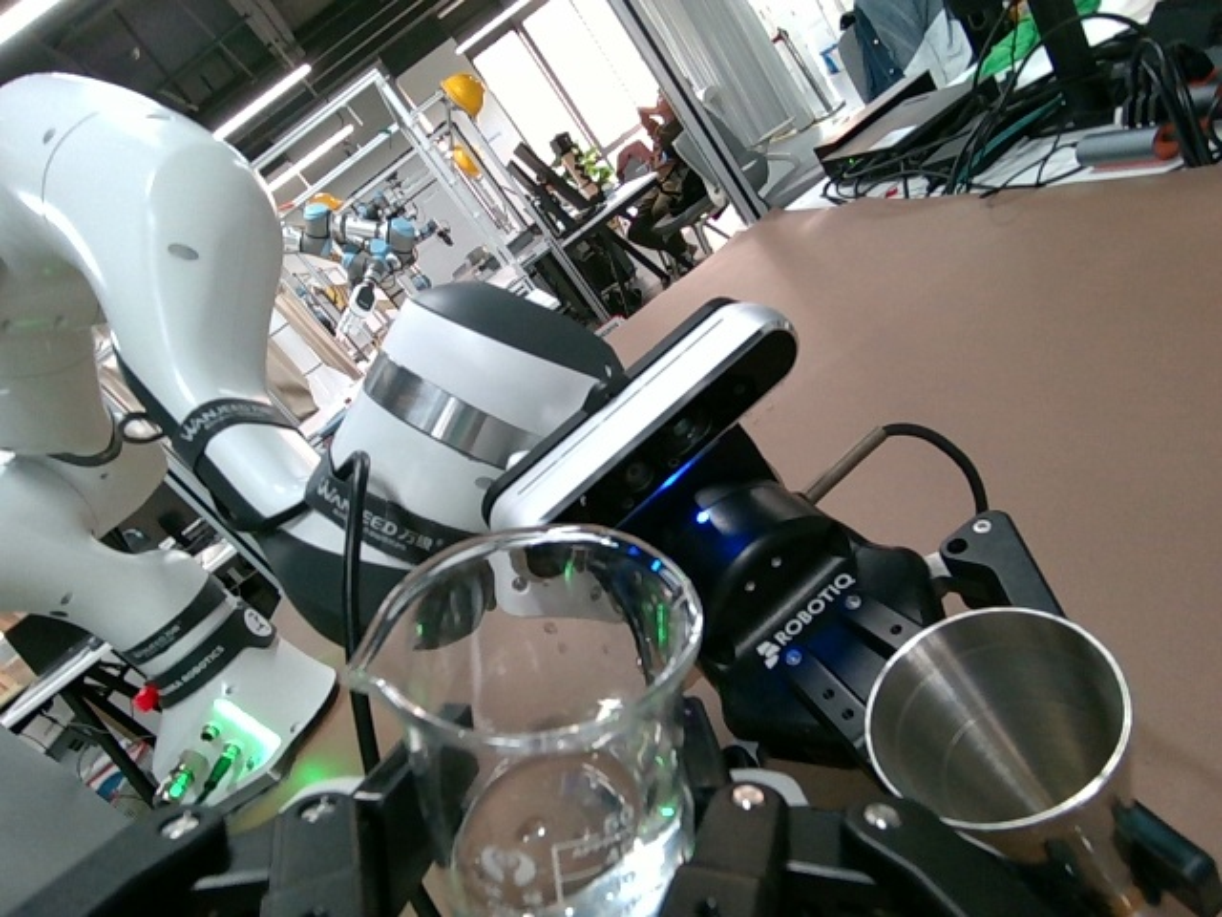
Is the pouring lip near (583, 734) small enough across to fit a 0.03 m opening? Reply YES or NO.
NO
Which is the more faraway one, the pouring lip near (583, 734) or the cup near (531, 654)?
cup
